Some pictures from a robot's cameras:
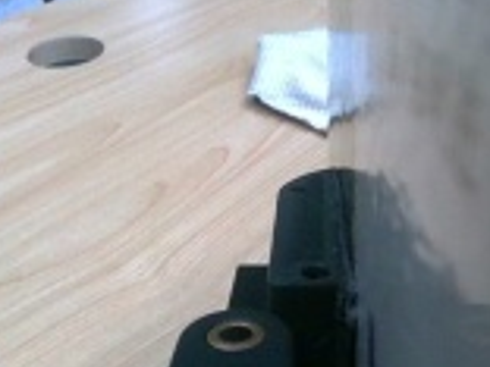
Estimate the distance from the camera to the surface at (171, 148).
36.6 centimeters

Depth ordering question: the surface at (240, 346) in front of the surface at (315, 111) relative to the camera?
Yes

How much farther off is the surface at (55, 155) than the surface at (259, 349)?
28.8 centimeters

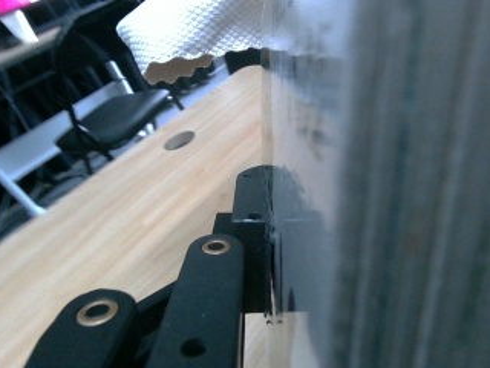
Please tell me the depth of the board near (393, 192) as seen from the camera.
4.3 centimeters

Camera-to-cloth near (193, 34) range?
16.7 centimeters

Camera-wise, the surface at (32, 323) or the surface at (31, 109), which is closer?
The surface at (32, 323)

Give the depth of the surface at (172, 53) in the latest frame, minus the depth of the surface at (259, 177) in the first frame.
-17.4 centimeters

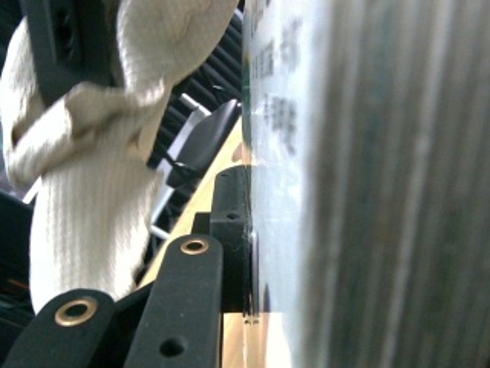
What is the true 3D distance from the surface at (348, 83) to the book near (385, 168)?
1.2 centimeters

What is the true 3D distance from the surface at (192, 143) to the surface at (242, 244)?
138.9 centimeters

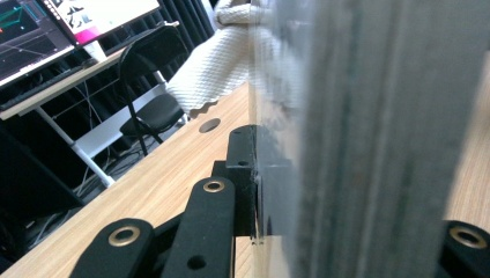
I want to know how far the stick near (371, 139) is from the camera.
4.4 centimeters

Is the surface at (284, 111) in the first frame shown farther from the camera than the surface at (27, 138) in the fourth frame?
No

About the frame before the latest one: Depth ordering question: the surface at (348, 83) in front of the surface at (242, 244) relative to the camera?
Yes

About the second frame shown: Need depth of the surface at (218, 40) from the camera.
16.9 centimeters

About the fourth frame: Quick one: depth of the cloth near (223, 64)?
20.0 centimeters

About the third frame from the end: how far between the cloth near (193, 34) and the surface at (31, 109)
200.1 centimeters

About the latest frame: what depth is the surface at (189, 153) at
46.8 centimeters

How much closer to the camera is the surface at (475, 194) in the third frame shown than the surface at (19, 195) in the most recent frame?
141.5 centimeters

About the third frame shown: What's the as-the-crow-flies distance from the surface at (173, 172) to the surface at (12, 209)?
81.1 centimeters

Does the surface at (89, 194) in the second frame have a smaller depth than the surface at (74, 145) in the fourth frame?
Yes

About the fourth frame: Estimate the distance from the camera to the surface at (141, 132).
116.0 centimeters

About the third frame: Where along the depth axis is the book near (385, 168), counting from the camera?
4.6 centimeters

